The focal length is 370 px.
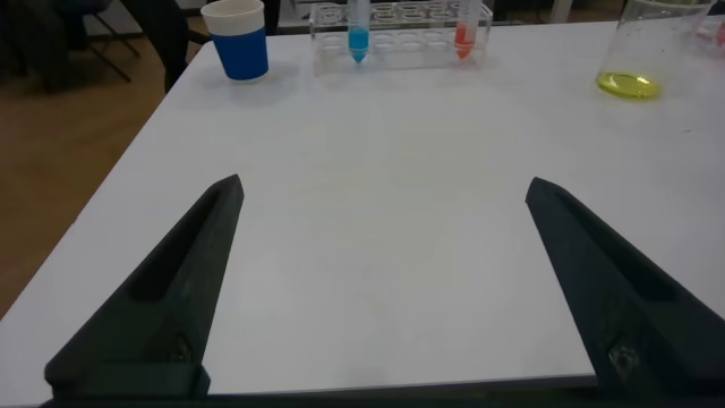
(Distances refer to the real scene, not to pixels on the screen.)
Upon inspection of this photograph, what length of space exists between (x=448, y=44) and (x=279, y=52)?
0.848ft

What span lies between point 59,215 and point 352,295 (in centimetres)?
158.4

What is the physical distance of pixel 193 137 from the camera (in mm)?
412

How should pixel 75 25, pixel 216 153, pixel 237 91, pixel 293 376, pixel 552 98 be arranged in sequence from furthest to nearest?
pixel 75 25, pixel 237 91, pixel 552 98, pixel 216 153, pixel 293 376

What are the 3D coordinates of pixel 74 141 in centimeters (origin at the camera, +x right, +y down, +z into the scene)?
(-135.8, -29.9, 174.7)

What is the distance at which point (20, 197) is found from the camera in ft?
4.785

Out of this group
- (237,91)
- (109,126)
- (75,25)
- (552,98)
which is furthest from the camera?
(75,25)

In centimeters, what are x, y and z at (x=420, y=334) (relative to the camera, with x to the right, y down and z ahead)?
(4.2, 8.4, 23.4)

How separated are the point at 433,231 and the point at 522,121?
0.676ft

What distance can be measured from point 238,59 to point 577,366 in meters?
0.478

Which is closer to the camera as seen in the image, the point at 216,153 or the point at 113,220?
the point at 113,220

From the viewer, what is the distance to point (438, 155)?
14.63 inches

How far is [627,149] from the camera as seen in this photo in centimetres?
37.1

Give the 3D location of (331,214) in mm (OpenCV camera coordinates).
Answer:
(-21, 10, 316)

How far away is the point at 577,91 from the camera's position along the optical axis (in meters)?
0.458

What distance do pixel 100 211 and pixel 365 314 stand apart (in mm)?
260

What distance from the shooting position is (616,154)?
14.31 inches

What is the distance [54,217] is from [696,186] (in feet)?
5.853

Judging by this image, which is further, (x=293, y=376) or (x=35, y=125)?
(x=35, y=125)

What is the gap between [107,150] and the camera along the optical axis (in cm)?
168.2

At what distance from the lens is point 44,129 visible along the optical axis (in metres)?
1.824

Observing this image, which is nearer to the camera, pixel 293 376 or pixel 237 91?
pixel 293 376

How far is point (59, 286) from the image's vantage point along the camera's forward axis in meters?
0.271
